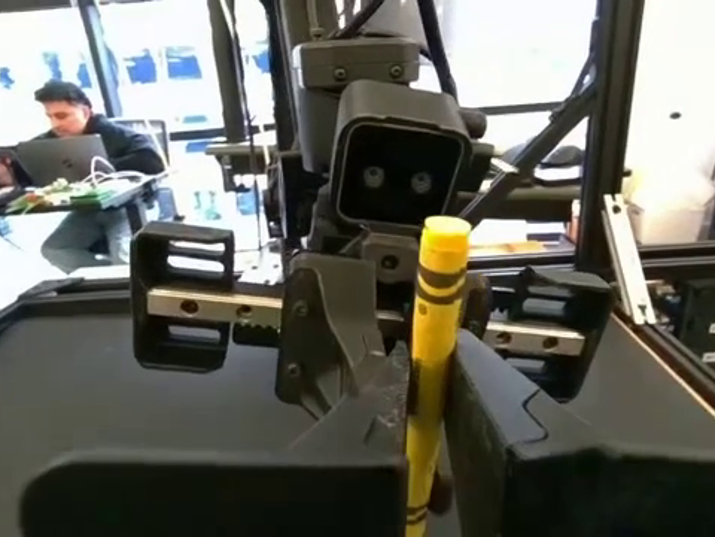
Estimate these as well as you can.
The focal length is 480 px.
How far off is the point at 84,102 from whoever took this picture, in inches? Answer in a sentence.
The point at 84,102 is at a depth of 87.1 inches.
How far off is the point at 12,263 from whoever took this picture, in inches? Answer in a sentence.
The point at 12,263 is at a depth of 115.0 inches.
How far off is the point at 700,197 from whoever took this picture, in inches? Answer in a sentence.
The point at 700,197 is at a depth of 108.1 inches.
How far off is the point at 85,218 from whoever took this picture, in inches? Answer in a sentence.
The point at 85,218 is at a depth of 91.6 inches.
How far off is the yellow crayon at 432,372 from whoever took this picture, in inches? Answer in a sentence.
The yellow crayon at 432,372 is at a depth of 3.8 inches.
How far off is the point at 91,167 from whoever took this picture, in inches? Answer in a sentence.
The point at 91,167 is at a depth of 75.1 inches.
